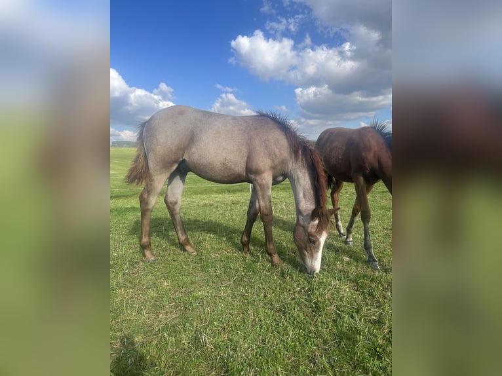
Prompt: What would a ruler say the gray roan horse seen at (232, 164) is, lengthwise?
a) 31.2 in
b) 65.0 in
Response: b

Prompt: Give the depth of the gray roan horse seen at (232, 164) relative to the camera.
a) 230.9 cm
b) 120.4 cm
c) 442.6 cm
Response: a

